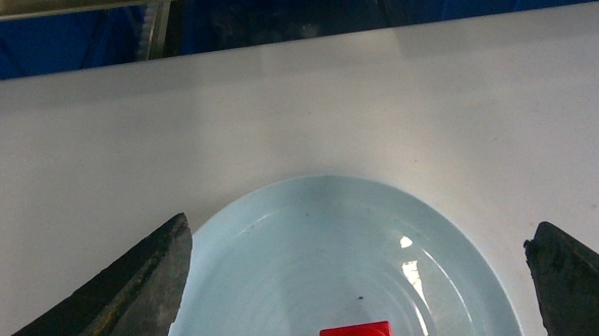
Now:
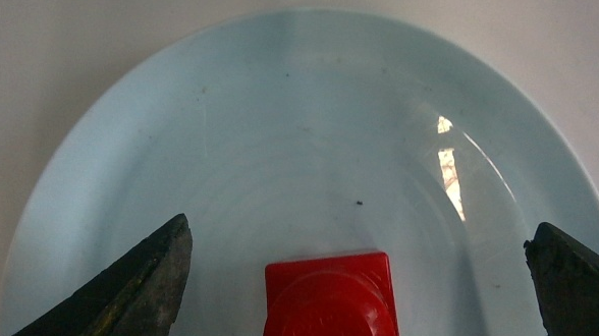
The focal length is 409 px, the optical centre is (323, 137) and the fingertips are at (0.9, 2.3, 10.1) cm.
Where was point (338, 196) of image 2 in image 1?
[347, 294]
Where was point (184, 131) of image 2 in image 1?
[240, 255]
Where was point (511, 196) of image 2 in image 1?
[455, 288]
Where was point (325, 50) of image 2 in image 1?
[331, 198]
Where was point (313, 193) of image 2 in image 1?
[330, 293]
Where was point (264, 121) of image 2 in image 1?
[293, 246]
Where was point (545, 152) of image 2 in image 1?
[471, 258]
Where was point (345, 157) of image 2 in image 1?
[349, 267]
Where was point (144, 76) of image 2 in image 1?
[216, 220]
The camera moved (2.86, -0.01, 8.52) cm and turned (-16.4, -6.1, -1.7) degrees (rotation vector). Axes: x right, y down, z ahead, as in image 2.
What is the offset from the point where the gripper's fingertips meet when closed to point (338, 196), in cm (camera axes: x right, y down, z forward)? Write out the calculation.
In image 1: (347, 294)
Lens distortion: small
Without the rotation = (347, 294) rotated by (16.4, 6.1, 1.7) degrees = (386, 172)
Parallax in x = 386 - 338 = 48 px
Pixels from centre = 386 - 323 = 63 px
Depth = (focal length × move right - pixels from centre × move ahead) / parallax = (409 × 2.86 - 63 × 8.52) / 48 = (1169.74 - 536.76) / 48 = 632.98 / 48 = 13.2 cm
Right of the camera = (x - centre x) × depth / focal length = (338 - 323) × 13.2 / 409 = 0.5 cm
Down from the camera = (y - centre y) × depth / focal length = (196 - 137) × 13.2 / 409 = 1.9 cm
Offset = (right, down, depth) - fingertips = (0.5, 1.9, 13.2) - (0.9, 2.3, 10.1) = (-0.4, -0.4, 3.1) cm
Between the fingers? no
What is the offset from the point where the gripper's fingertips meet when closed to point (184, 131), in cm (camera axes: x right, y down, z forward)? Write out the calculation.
In image 1: (240, 255)
Lens distortion: small
Without the rotation = (240, 255) rotated by (16.4, 6.1, 1.7) degrees = (286, 132)
Parallax in x = 286 - 184 = 102 px
Pixels from centre = 286 - 323 = -37 px
Depth = (focal length × move right - pixels from centre × move ahead) / parallax = (409 × 2.86 - (-37) × 8.52) / 102 = (1169.74 - (-315.24)) / 102 = 1484.98 / 102 = 14.6 cm
Right of the camera = (x - centre x) × depth / focal length = (184 - 323) × 14.6 / 409 = -5.0 cm
Down from the camera = (y - centre y) × depth / focal length = (131 - 137) × 14.6 / 409 = -0.2 cm
Offset = (right, down, depth) - fingertips = (-5.0, -0.2, 14.6) - (0.9, 2.3, 10.1) = (-5.9, -2.5, 4.5) cm
Between the fingers? no
